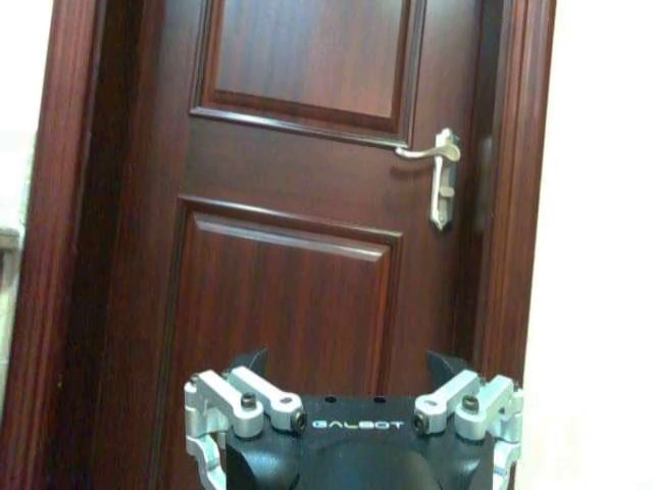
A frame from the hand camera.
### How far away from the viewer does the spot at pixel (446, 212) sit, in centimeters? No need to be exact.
63 cm

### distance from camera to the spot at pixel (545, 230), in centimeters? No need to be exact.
54 cm

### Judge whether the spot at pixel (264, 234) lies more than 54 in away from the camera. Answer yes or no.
No

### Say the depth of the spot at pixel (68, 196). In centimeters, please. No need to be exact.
54 cm

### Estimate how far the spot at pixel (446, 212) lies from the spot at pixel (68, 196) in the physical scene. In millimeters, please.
648 mm

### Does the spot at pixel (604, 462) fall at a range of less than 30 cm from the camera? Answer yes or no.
No

